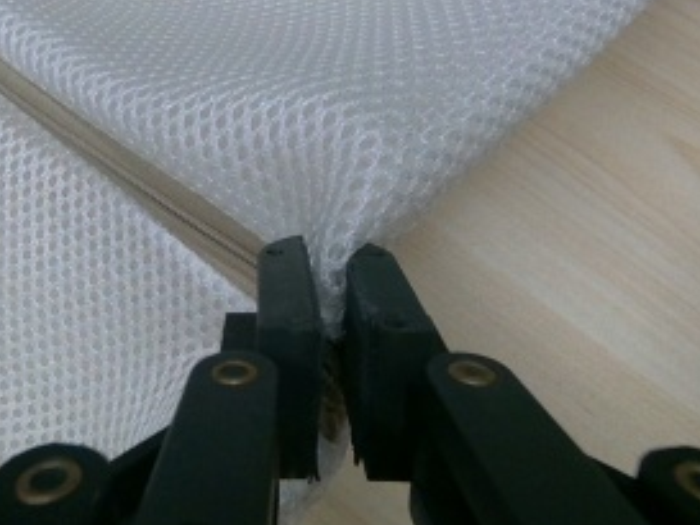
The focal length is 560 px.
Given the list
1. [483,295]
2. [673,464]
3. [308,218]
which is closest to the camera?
[673,464]

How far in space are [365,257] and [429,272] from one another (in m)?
0.082

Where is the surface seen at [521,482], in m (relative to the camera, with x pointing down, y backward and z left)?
(0.021, -0.055, -0.016)

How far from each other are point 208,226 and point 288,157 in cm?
4.3

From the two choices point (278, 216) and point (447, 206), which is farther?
point (447, 206)

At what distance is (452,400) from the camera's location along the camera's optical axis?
0.067 metres

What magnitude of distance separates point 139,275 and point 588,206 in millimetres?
138

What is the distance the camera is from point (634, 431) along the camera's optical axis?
0.170 meters

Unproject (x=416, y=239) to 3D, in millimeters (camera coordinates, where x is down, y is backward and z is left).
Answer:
(-7, -178, -20)

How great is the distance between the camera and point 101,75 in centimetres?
13.8

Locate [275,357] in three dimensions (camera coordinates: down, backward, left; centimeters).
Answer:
(1.3, -7.5, 1.0)

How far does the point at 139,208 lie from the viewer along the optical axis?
15.2 cm

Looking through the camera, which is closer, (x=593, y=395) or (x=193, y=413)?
(x=193, y=413)

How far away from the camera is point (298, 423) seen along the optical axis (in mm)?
76

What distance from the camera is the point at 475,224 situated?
18.1 cm

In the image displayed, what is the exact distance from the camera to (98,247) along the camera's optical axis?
0.494 feet

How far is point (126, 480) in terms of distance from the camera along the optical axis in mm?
60

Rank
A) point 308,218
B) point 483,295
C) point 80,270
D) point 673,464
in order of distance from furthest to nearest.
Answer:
1. point 483,295
2. point 80,270
3. point 308,218
4. point 673,464

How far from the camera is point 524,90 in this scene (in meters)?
0.129

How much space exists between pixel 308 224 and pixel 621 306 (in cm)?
11.3

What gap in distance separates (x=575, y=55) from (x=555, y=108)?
54mm

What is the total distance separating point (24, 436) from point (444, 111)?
0.132 meters

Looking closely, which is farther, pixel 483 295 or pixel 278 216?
pixel 483 295
